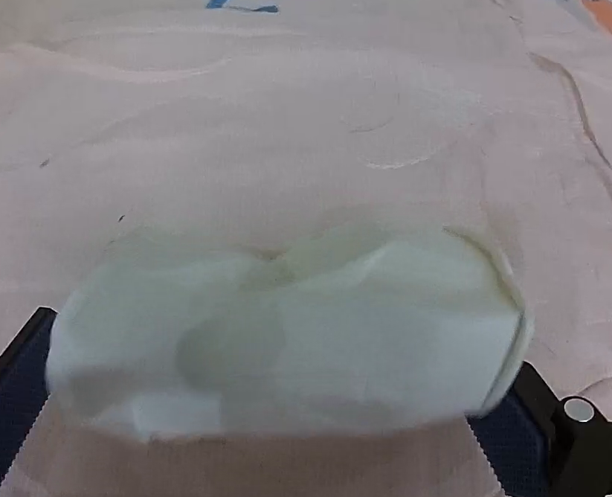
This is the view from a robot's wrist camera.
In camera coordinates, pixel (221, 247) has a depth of 14 cm.
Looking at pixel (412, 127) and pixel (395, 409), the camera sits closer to pixel (395, 409).
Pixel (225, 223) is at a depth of 15 cm.
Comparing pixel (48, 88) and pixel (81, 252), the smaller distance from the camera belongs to pixel (81, 252).
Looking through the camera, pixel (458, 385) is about 8 cm away.
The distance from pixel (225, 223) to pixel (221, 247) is 1 cm.
